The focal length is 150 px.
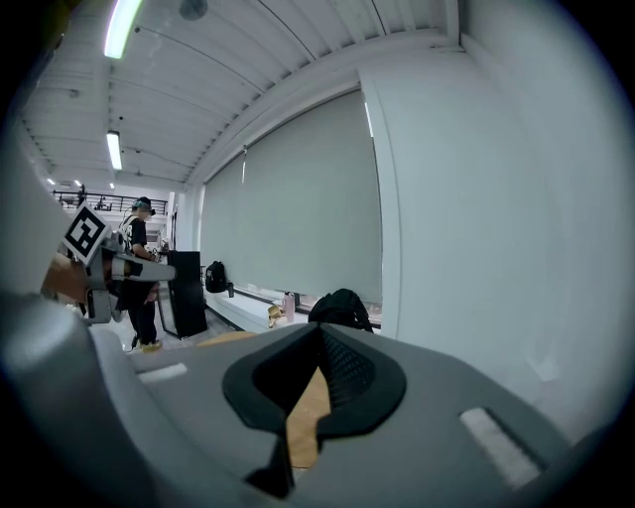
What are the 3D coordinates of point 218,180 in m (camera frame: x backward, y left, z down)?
(-2.290, 1.845, -1.310)

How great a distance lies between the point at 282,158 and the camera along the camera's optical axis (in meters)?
1.458

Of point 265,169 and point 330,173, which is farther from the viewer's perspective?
point 265,169

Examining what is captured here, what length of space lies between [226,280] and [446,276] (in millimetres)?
2597

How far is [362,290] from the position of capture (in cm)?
106.9

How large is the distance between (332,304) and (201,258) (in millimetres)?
3125

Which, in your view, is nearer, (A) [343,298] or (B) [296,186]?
(A) [343,298]

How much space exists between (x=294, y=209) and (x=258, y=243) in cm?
62.2

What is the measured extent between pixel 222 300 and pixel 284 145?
2.120 metres

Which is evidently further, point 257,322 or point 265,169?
point 265,169

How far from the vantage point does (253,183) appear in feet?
5.612

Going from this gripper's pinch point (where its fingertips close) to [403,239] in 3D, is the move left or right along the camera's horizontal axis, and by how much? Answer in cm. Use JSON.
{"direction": "right", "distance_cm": 44.6}

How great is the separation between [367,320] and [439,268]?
20.90 inches

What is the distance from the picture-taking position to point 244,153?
73.15 inches

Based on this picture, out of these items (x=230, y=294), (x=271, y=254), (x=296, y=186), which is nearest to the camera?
(x=296, y=186)

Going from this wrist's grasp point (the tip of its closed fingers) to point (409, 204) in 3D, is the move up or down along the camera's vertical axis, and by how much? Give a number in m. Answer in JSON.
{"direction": "up", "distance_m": 0.299}

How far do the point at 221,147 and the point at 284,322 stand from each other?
2698mm

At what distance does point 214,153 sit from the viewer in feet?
6.535

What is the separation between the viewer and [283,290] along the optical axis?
1.468 metres

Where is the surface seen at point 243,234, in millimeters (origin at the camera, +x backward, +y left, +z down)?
(-1812, 983, -219)

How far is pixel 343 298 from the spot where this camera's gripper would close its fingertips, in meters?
0.913

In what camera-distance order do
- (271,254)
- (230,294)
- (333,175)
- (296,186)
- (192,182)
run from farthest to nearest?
(192,182), (230,294), (271,254), (296,186), (333,175)

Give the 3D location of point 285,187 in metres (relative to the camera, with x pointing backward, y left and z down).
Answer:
(-1.434, 0.349, -0.656)

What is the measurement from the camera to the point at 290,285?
1.420 m

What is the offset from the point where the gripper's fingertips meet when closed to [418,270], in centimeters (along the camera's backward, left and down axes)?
(-57.9, -51.2, 4.4)

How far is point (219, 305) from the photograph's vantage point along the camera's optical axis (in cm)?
189.4

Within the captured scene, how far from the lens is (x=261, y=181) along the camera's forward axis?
64.26 inches
